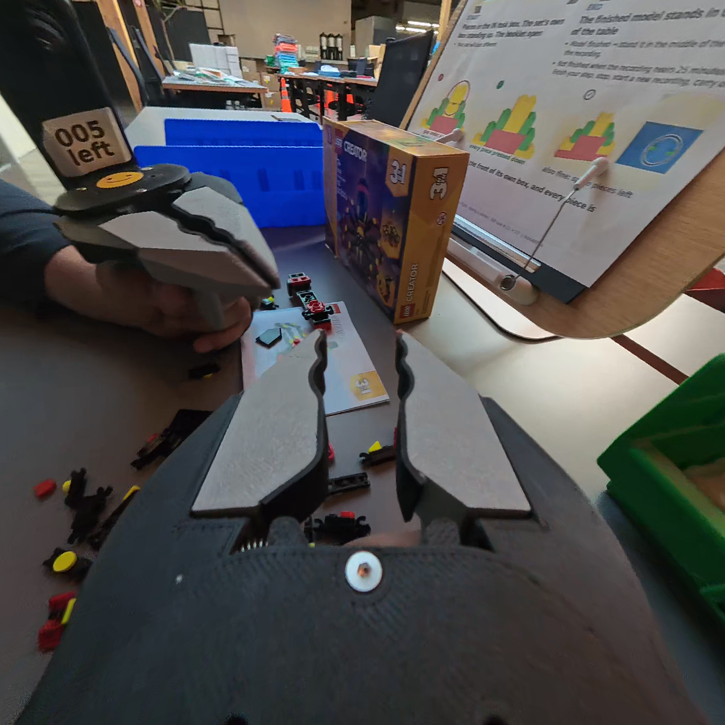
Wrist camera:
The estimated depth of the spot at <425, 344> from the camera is 282 mm.
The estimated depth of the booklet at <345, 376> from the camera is 244 mm.
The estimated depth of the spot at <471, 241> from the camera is 268 mm.
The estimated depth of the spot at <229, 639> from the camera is 42 mm.
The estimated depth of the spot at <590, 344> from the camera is 293 mm.
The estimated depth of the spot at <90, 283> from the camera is 241 mm.
